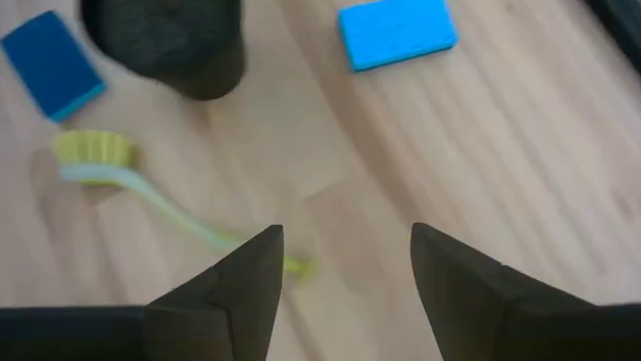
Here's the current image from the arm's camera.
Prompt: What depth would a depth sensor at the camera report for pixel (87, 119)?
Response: 0.330 m

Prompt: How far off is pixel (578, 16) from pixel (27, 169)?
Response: 0.571 m

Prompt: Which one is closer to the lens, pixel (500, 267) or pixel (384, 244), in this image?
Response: Pixel (500, 267)

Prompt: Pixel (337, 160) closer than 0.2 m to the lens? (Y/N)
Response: N

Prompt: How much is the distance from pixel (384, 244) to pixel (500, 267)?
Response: 0.228 m

